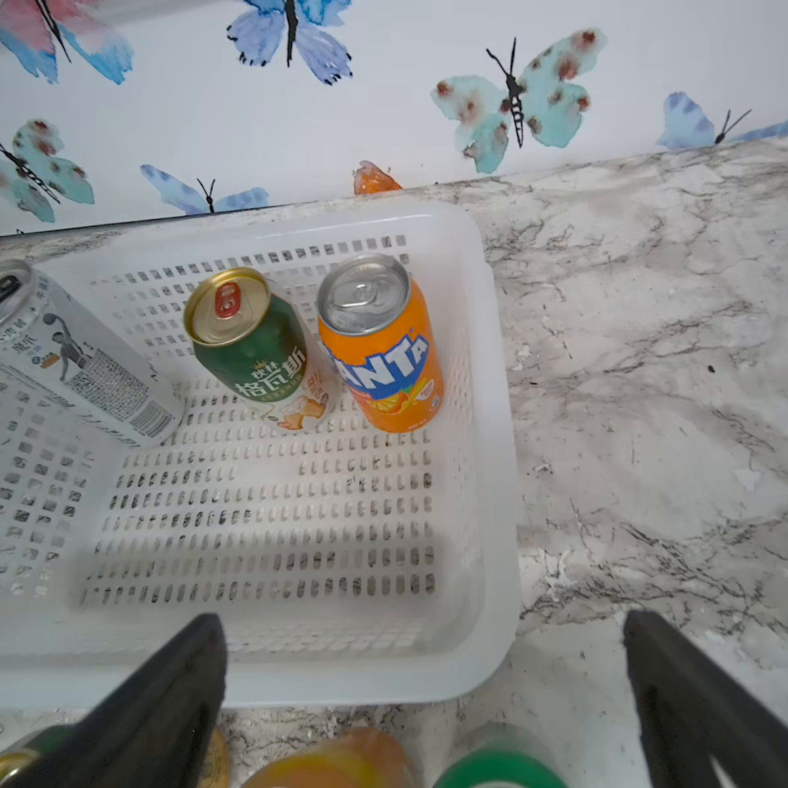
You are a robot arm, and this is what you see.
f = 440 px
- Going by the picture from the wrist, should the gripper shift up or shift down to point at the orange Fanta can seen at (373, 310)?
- up
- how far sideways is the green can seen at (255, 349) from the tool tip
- left 0.092 meters
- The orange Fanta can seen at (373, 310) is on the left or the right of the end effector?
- left
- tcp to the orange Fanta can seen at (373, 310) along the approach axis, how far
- 0.167 meters
